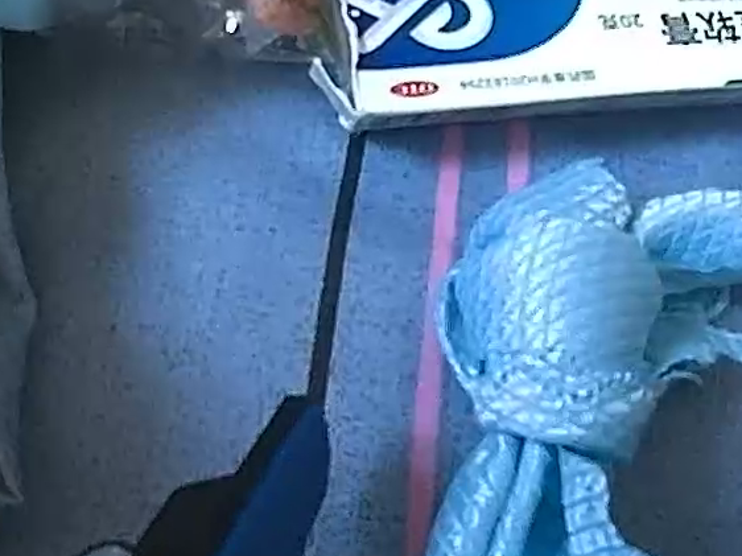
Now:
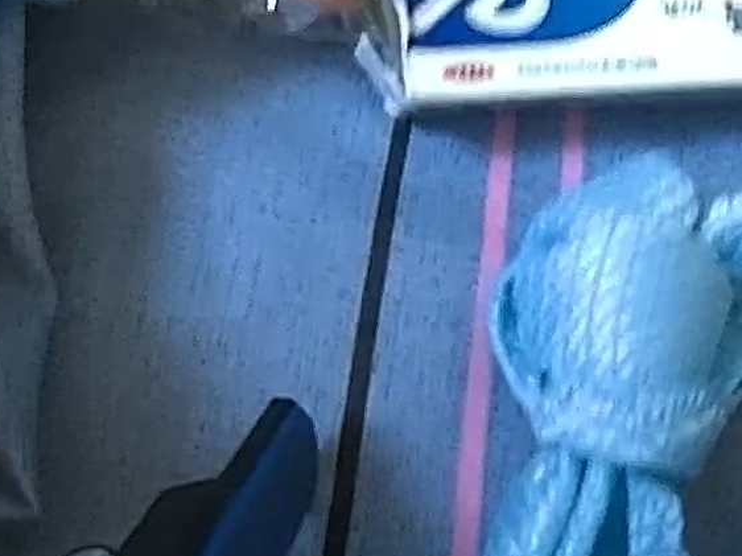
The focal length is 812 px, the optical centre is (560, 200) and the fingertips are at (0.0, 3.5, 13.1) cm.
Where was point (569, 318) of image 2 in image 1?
[503, 310]
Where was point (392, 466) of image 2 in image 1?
[349, 460]
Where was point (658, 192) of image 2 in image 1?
[589, 192]
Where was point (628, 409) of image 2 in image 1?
[556, 391]
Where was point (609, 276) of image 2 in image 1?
[539, 270]
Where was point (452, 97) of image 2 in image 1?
[399, 112]
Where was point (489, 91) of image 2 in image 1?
[434, 106]
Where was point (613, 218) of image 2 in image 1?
[544, 217]
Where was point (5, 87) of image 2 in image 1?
out of view
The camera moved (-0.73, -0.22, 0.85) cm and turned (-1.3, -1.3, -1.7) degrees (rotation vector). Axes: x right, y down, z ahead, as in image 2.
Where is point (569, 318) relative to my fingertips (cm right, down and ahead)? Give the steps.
Same point in image 1: (503, 310)
Lens distortion: small
Corrected for the turn = (503, 310) rotated by (1.3, 1.3, 1.7) degrees = (519, 290)
Disparity in x = 519 - 569 = -50 px
Pixels from centre = 519 - 560 = -41 px
Depth = (focal length * move right - pixels from centre * move ahead) / disparity = (812 * (-0.73) - (-41) * 0.85) / (-50) = (-592.76 - (-34.85)) / (-50) = -557.91 / (-50) = 11.2 cm
Right of the camera = (x - centre x) * depth / focal length = (569 - 560) * 11.2 / 812 = 0.1 cm
Down from the camera = (y - centre y) * depth / focal length = (318 - 200) * 11.2 / 812 = 1.6 cm
From the fingertips = (right, down, depth) - fingertips = (0.1, 1.6, 11.2) - (0.0, 3.5, 13.1) = (0.1, -1.9, -1.9) cm
Would the fingertips close on that exact spot? no
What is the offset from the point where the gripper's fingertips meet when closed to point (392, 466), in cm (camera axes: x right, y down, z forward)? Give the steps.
Same point in image 1: (349, 460)
Lens distortion: too large to triangulate
Depth ≈ 12.2 cm
Right of the camera ≈ -2.7 cm
Down from the camera ≈ 4.2 cm
From the fingertips = (right, down, depth) - fingertips = (-2.7, 4.2, 12.2) - (0.0, 3.5, 13.1) = (-2.7, 0.7, -0.9) cm
Would the fingertips close on that exact spot? maybe
